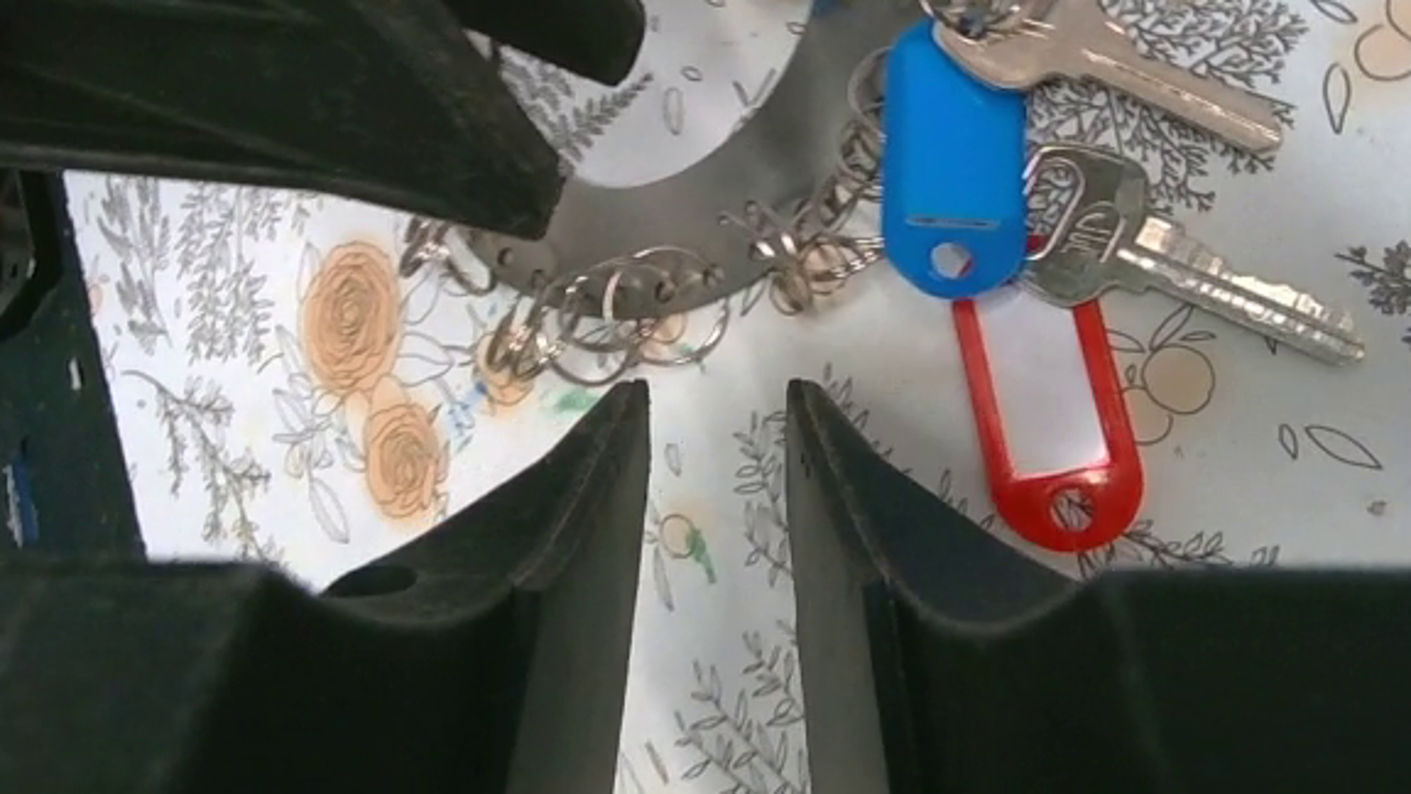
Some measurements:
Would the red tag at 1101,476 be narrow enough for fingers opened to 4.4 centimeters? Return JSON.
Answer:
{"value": true}
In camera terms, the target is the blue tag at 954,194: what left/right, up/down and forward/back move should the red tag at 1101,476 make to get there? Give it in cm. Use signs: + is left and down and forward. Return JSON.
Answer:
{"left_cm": 2.0, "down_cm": -4.2, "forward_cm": 0.7}
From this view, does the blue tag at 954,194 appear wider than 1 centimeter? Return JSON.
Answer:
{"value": true}
